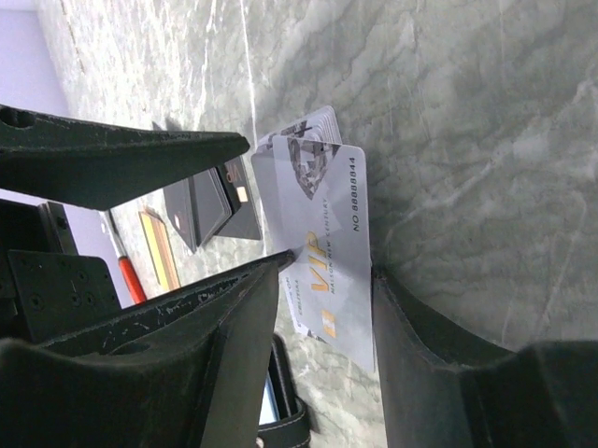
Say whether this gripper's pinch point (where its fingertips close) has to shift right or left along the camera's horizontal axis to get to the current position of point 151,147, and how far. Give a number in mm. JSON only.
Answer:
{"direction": "left", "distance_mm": 64}

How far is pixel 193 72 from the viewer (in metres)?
0.245

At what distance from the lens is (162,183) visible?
0.188 meters

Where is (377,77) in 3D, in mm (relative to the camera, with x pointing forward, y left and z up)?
(125, -25, 46)

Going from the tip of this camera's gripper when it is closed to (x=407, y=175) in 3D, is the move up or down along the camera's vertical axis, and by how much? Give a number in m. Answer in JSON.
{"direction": "up", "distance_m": 0.033}

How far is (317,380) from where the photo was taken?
0.224m

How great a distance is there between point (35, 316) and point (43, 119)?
0.066 m

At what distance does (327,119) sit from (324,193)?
0.027 metres

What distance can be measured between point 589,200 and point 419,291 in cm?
6.4

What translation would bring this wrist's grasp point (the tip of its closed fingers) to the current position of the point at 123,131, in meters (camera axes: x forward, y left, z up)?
(0.004, 0.072, 0.052)

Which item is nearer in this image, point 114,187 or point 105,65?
point 114,187

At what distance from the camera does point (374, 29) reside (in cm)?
12.0

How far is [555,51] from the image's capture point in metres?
0.080

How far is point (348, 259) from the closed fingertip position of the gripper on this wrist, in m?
0.011

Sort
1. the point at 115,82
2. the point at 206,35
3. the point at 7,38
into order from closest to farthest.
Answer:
1. the point at 206,35
2. the point at 115,82
3. the point at 7,38

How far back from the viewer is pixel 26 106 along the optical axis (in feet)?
2.535

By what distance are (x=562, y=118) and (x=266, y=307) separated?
93 millimetres

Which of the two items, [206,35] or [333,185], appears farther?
[206,35]

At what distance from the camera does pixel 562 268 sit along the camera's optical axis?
9.1 cm

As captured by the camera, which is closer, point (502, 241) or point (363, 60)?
point (502, 241)

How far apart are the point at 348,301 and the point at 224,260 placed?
0.149 m

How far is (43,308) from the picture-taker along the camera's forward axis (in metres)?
0.148

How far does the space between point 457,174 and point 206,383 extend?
0.269 ft

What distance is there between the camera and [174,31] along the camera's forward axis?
253mm

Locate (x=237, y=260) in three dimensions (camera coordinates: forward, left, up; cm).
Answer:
(27.2, 3.9, -2.4)

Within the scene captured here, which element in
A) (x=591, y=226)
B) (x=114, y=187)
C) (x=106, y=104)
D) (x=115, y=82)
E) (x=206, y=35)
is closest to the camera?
(x=591, y=226)

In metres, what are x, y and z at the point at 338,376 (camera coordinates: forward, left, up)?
(0.201, -0.020, -0.076)
